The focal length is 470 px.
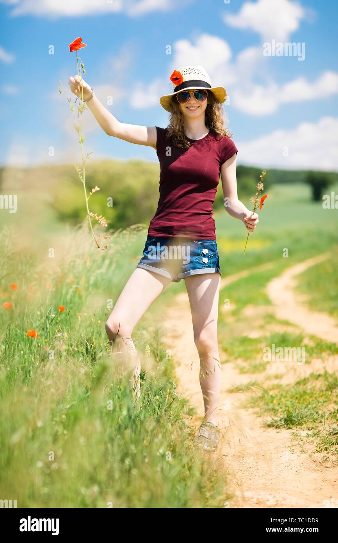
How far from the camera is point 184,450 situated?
2516 mm

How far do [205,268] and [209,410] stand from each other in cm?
94

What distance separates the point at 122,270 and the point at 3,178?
3.17 meters

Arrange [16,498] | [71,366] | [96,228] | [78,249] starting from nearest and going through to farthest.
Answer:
[16,498], [71,366], [78,249], [96,228]

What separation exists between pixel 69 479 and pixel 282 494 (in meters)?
1.34

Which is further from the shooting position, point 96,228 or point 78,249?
point 96,228

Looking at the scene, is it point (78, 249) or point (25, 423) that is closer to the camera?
point (25, 423)

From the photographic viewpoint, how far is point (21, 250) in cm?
430

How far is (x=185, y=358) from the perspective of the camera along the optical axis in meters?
5.10

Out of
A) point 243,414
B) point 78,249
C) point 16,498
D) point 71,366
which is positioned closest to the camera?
point 16,498

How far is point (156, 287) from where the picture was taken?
2.86 m

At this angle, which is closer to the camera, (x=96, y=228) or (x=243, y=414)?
(x=243, y=414)

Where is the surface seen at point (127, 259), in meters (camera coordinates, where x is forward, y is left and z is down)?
(6.14, 0.55, -0.16)

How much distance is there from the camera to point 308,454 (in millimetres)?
3219

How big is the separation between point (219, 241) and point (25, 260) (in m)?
21.7

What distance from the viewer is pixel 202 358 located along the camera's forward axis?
308 cm

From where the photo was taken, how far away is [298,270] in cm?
1453

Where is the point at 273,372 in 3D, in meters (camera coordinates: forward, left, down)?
(4.99, -1.11, 1.08)

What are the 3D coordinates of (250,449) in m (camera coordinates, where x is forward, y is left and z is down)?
(3.35, -0.59, 1.27)

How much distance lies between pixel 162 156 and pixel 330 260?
11693 mm

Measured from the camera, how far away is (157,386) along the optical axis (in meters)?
3.01

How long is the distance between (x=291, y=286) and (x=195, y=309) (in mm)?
8956
